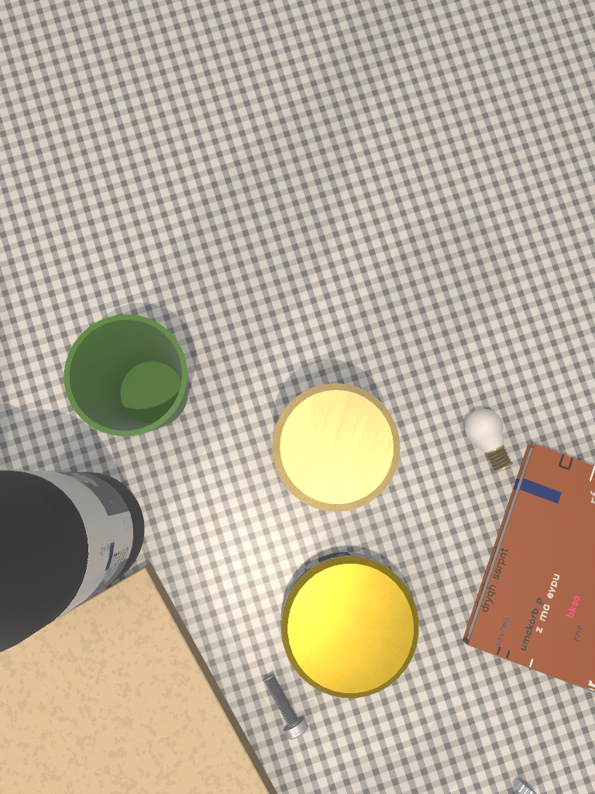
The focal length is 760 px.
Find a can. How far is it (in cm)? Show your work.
Pixel: (349, 625)
Edges: (349, 552), (349, 697)
Span in pixels = 697 − 552 = 145 px
Real span ≈ 8.6 cm
Distance = focal length × real span / span in pixels = 760 × 8.6 / 145 = 45.1 cm
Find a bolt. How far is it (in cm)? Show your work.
Pixel: (286, 709)
Edges: (269, 674), (299, 735)
Span in pixels = √((299 − 269)² + (735 − 674)²) = 68 px
Real span ≈ 4.0 cm
Distance = focal length × real span / span in pixels = 760 × 4.0 / 68 = 44.7 cm
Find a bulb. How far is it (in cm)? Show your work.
Pixel: (488, 436)
Edges: (475, 410), (504, 468)
Span in pixels = √((504 − 475)² + (468 − 410)²) = 65 px
Real span ≈ 4.2 cm
Distance = focal length × real span / span in pixels = 760 × 4.2 / 65 = 49.1 cm
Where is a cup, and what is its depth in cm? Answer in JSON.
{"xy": [126, 376], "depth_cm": 50.6}
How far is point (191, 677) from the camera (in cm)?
46.8
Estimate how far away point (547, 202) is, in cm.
53.0
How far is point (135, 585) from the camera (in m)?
0.47
